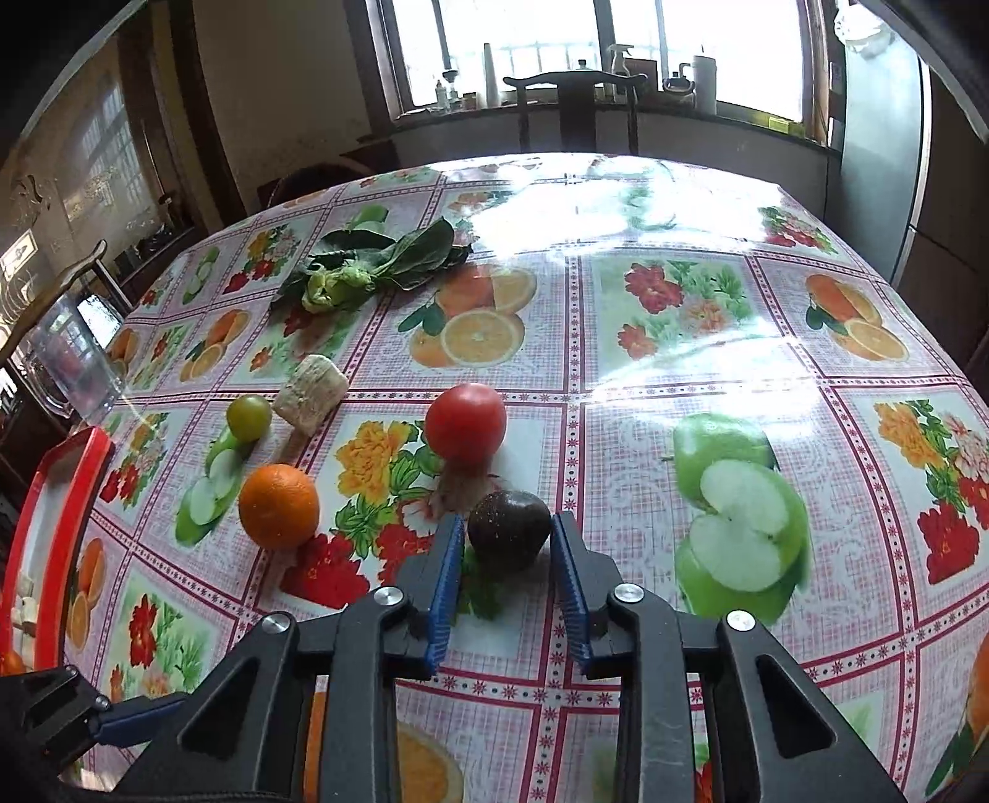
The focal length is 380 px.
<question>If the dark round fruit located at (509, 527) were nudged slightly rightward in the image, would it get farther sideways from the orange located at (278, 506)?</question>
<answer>yes</answer>
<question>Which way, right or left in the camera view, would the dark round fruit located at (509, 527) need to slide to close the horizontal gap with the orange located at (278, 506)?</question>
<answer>left</answer>
